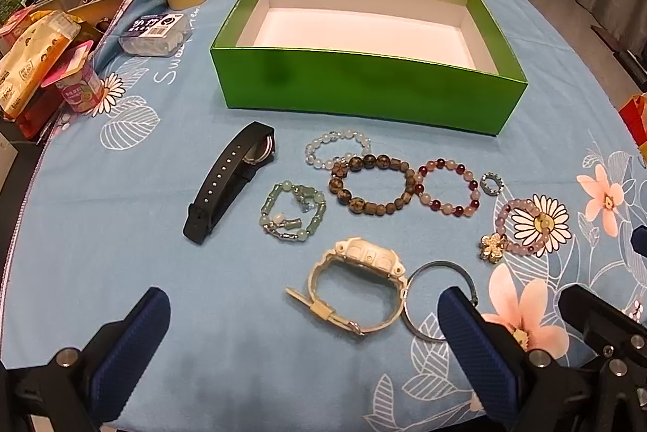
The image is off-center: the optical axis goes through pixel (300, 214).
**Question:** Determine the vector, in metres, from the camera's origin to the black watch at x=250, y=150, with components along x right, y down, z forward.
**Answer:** (-0.043, -0.038, 0.268)

